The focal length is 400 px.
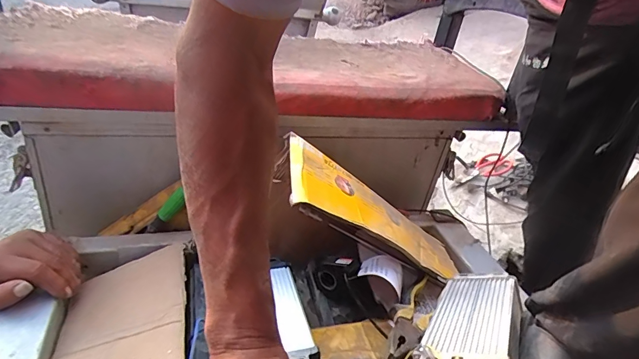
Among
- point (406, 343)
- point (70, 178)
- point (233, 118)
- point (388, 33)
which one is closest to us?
point (233, 118)

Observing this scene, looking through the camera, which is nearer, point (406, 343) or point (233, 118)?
point (233, 118)

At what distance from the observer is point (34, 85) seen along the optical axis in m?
0.473

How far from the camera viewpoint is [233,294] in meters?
0.312

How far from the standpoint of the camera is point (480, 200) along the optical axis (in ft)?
4.062

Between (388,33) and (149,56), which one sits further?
(388,33)

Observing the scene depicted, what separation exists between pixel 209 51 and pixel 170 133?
291 mm

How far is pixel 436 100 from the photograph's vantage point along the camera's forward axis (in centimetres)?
64.9

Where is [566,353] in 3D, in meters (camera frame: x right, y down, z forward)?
(0.233, 0.164, 0.389)

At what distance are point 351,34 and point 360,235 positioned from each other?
7.691 ft

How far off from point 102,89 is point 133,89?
36 mm

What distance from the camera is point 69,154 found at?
1.725 ft

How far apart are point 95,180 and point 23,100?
0.134 m

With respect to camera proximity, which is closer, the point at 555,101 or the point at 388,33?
the point at 555,101

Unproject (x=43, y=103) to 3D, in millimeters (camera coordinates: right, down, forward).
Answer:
(-337, -93, 483)

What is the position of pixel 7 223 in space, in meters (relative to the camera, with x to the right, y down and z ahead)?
(-1.118, 0.158, 1.434)

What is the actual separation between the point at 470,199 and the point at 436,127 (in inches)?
25.10

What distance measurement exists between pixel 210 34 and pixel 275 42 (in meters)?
0.056

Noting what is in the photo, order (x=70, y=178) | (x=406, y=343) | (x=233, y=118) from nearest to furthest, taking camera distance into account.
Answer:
(x=233, y=118)
(x=406, y=343)
(x=70, y=178)

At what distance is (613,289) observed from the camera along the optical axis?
0.925ft

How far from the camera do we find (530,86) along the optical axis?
0.602 meters

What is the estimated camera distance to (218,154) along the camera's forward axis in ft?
1.029

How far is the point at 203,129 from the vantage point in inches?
12.36
